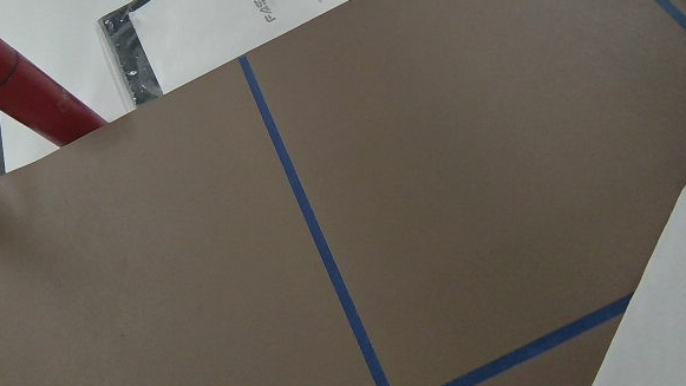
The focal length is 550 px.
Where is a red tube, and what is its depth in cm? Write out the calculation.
Position in the image: (25, 92)
Opposite edges: (8, 114), (41, 71)
Size in the image = √((41 - 8)² + (114 - 71)²) = 54 px
True size ≈ 5.9 cm
Depth = focal length · true size / size in the image = 550 · 5.9 / 54 = 60.1 cm
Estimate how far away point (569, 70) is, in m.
0.527
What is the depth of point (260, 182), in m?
0.558
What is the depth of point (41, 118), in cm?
62.9
